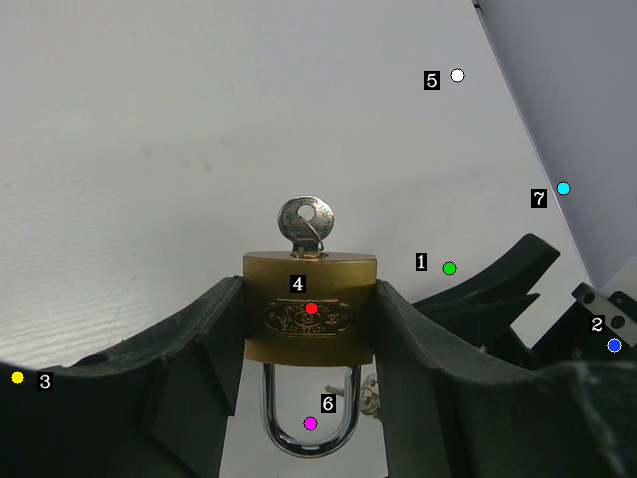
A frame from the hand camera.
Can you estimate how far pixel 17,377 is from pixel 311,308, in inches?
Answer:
3.8 inches.
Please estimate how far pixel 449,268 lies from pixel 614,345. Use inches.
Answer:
9.5 inches.
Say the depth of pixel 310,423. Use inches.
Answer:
12.0 inches.
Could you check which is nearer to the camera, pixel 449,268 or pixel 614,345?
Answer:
Pixel 614,345.
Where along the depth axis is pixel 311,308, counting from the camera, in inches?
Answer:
5.2 inches.
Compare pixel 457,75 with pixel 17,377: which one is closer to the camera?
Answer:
Pixel 17,377.
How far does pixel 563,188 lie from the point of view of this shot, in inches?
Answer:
23.6 inches.
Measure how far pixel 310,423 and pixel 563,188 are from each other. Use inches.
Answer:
21.0 inches.
